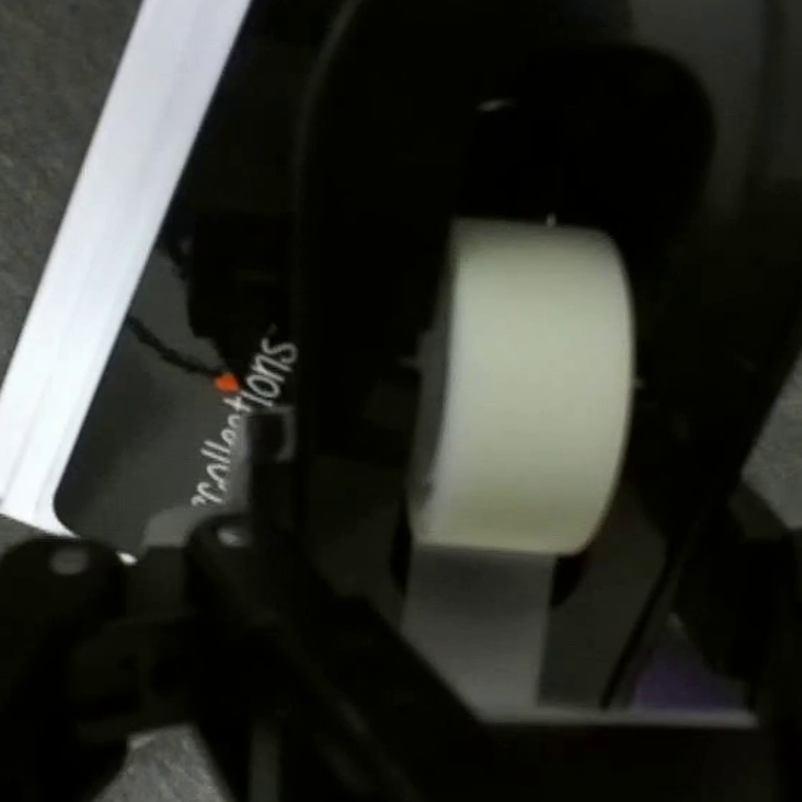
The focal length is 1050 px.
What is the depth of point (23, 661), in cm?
9.8
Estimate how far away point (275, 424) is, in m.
0.16
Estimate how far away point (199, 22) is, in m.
0.19
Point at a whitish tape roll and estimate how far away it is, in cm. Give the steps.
Position in the image: (526, 351)
Opposite edges: (508, 551), (542, 226)
Apparent size = √((542 − 508)² + (551 − 226)²) = 327 px
Physical size ≈ 4.4 cm
Depth = focal length × physical size ÷ apparent size = 1050 × 4.4 ÷ 327 = 14.1 cm
